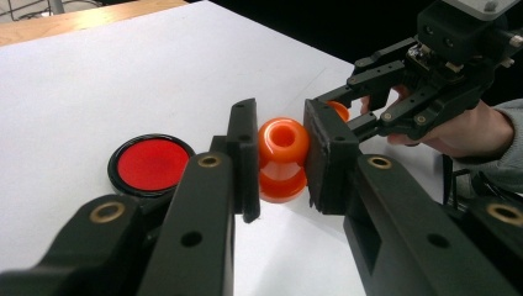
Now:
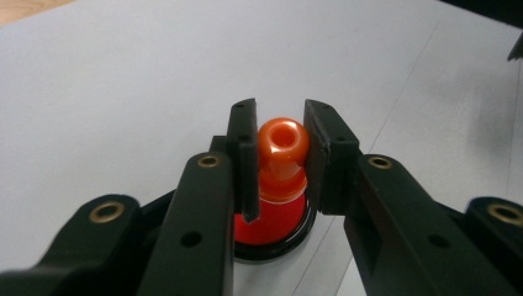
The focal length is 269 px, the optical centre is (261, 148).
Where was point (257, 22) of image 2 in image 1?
[185, 62]
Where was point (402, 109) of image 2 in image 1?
hidden
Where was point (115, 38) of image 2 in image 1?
[69, 66]
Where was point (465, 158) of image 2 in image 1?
hidden
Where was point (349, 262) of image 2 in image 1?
hidden
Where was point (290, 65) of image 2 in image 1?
[203, 91]
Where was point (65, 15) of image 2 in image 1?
[30, 48]
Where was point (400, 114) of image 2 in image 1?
hidden
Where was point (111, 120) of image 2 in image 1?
[58, 119]
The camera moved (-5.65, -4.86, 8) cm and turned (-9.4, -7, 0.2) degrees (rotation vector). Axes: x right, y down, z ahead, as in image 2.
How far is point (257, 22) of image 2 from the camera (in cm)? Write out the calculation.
Match in image 1: (185, 62)
Lens distortion: small
Corrected for the turn = (185, 62) rotated by (9.4, 7, -0.2) degrees = (215, 14)
Parallax in x = 215 − 257 = -42 px
Pixels from centre = 215 − 261 = -46 px
Depth = (focal length × move right − pixels from centre × move ahead) ÷ parallax = (269 × (-5.65) − (-46) × 8) ÷ (-42) = (-1519.85 − (-368)) ÷ (-42) = -1151.85 ÷ (-42) = 27.4 cm
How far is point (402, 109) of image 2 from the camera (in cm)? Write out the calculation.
Match in image 1: hidden, so can't triangulate
Estimated depth ≈ 22.0 cm
